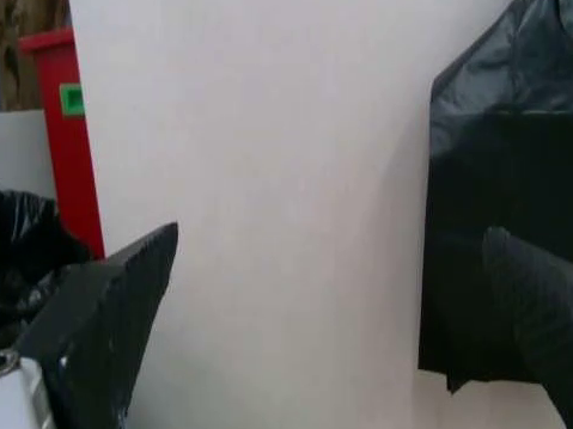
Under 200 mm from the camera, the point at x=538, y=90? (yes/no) no
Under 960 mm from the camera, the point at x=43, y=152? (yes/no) yes
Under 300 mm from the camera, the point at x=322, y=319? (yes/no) no
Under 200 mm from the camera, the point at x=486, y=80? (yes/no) no
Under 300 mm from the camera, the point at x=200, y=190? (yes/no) no
